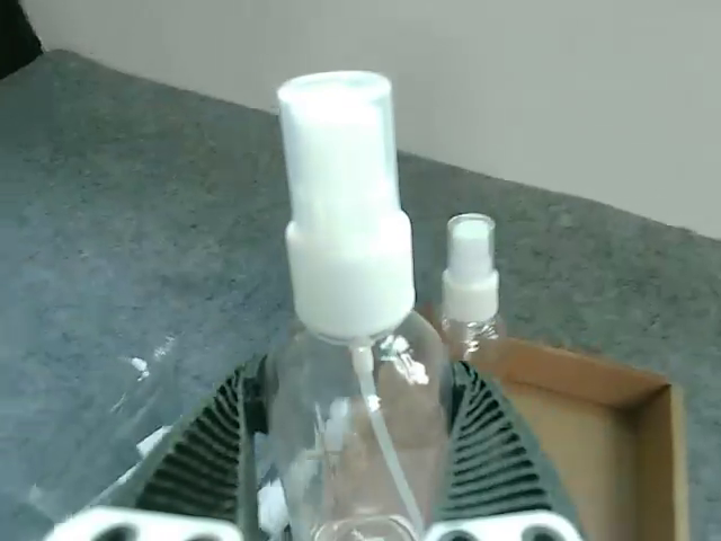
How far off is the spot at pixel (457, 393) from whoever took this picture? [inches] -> Roughly 4.5 inches.
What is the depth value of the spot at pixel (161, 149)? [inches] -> Close to 18.5 inches.
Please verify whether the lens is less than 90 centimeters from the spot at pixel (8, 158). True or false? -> true
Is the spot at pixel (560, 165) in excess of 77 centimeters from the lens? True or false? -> false
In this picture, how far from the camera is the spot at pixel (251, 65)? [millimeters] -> Estimated at 472 millimeters.
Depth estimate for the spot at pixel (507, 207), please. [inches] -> I'd estimate 15.9 inches.
